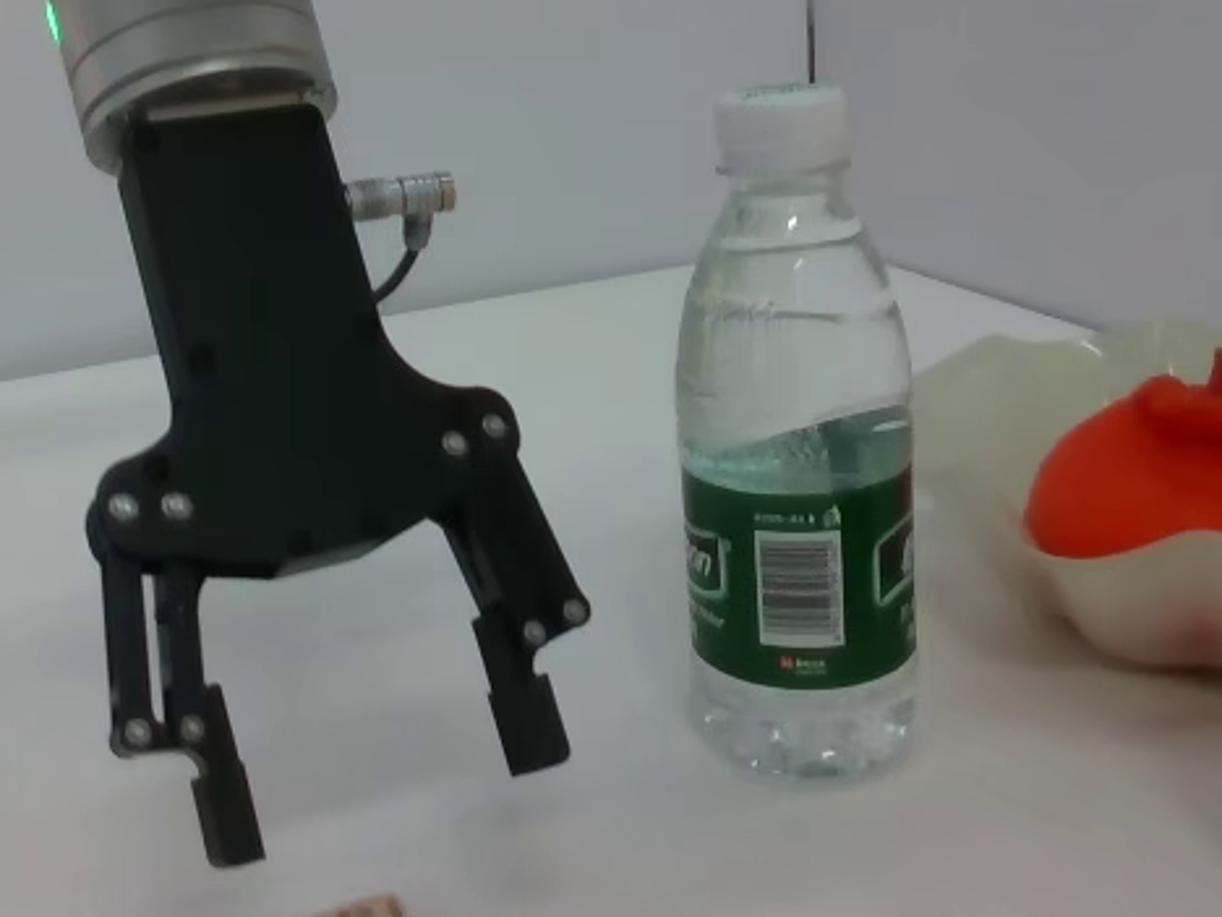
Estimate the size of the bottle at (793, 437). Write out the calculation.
True size ≈ 17.7 cm
Opposite edges: (782, 90), (805, 774)
Apparent size = √((805 - 782)² + (774 - 90)²) = 684 px
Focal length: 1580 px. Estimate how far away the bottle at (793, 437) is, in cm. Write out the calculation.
Distance = focal length × true size / apparent size = 1580 × 17.7 / 684 = 40.9 cm
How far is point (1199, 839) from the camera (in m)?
0.38
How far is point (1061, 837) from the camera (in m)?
0.39
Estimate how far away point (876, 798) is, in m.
0.41
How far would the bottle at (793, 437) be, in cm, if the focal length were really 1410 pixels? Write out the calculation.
Distance = focal length × true size / apparent size = 1410 × 17.7 / 684 = 36.5 cm
